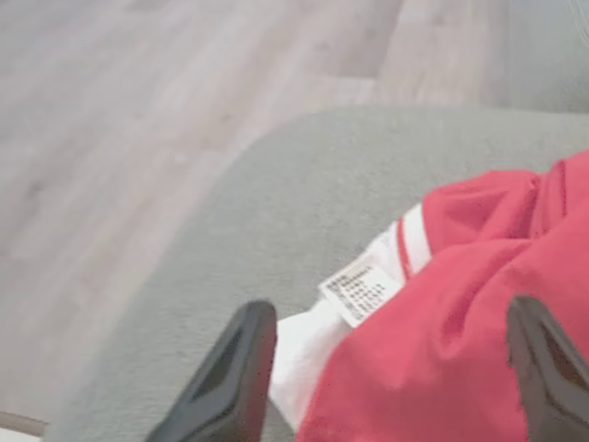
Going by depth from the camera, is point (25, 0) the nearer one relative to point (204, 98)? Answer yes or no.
no
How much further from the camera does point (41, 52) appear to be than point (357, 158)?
approx. 3.7 ft
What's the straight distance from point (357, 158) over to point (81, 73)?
approx. 3.8 ft
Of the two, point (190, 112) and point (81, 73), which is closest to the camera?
point (190, 112)
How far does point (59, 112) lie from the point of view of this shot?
approx. 4.1 ft
